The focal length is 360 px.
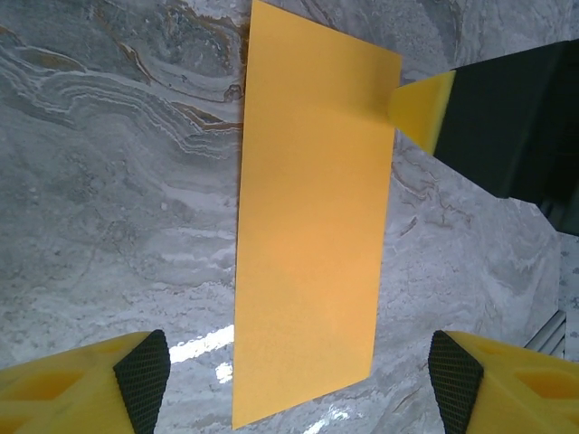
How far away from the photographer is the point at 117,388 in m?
0.07

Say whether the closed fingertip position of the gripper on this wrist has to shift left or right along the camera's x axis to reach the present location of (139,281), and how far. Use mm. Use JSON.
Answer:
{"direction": "left", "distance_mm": 58}

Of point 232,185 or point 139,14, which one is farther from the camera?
point 232,185

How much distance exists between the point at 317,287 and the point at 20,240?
5.13 inches

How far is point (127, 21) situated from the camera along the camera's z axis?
12.2 cm

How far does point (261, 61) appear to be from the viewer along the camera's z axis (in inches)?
6.18

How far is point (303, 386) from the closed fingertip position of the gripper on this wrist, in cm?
11.4

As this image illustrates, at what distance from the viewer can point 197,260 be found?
0.478 feet

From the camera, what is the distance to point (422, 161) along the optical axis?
261 mm

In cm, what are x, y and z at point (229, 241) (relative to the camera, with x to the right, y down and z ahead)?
(-2.8, 1.1, 15.5)

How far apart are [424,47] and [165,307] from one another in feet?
0.80

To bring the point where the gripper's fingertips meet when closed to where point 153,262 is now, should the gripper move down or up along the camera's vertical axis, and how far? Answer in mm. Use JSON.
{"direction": "up", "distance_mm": 18}

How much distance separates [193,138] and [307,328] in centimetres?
11.3

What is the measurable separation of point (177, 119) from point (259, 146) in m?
0.04

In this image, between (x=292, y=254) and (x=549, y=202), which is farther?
(x=292, y=254)

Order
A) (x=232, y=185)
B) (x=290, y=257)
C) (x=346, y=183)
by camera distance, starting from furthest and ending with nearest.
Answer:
(x=346, y=183), (x=290, y=257), (x=232, y=185)

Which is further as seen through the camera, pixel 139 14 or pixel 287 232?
pixel 287 232

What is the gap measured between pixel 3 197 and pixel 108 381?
0.237 feet

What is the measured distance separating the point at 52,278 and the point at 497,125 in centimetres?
16.9

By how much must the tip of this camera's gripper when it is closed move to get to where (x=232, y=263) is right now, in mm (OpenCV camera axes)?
(-28, -15, 64)

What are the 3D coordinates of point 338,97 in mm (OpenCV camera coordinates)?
(25, -66, 194)

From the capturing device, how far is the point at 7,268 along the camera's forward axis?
0.343 ft

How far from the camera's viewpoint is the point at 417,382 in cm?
27.7

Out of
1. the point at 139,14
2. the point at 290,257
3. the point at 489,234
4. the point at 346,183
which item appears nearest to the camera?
the point at 139,14

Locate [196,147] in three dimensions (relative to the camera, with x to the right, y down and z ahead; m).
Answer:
(-0.039, -0.028, 0.143)

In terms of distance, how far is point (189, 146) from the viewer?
140 mm

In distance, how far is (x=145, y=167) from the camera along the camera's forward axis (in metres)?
0.13
